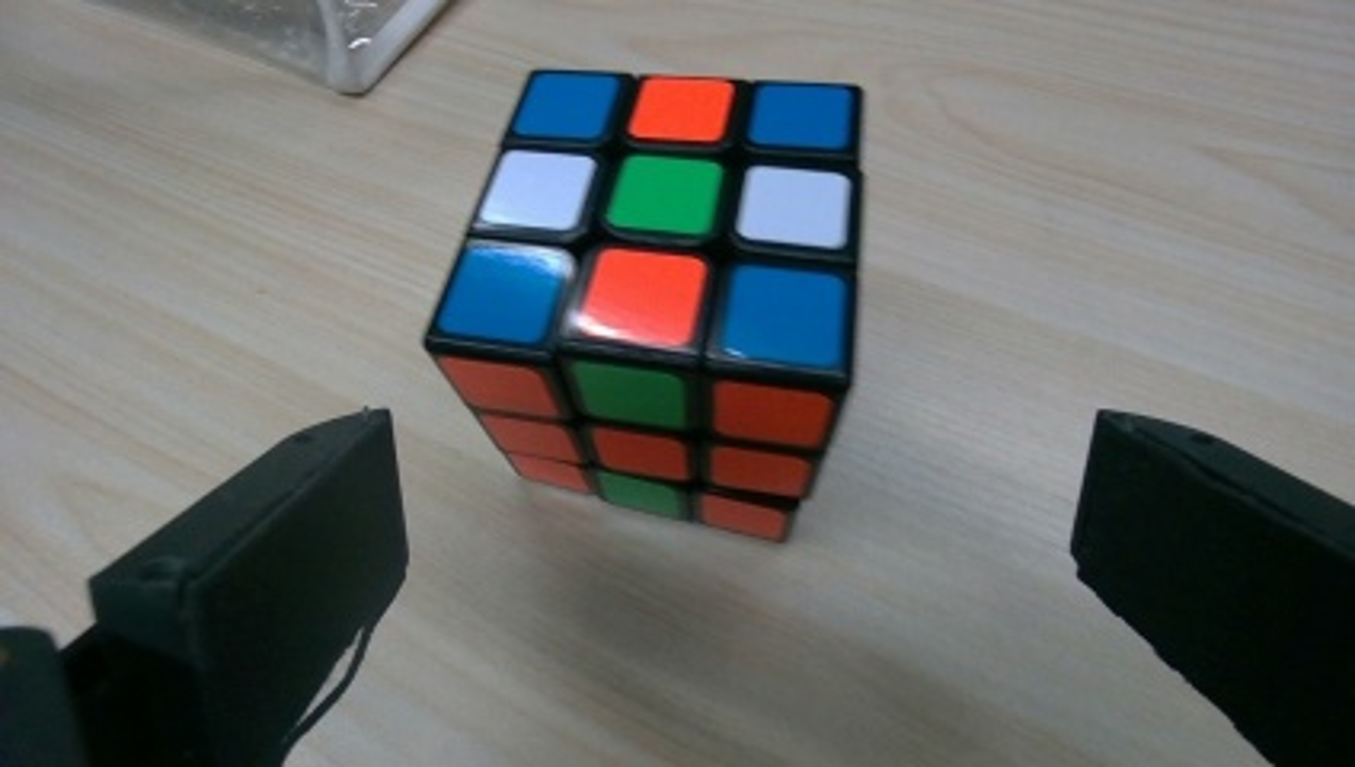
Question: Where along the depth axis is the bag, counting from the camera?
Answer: Roughly 0.217 m from the viewpoint.

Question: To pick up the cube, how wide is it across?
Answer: Just about 0.055 m.

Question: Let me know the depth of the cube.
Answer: Around 0.092 m.

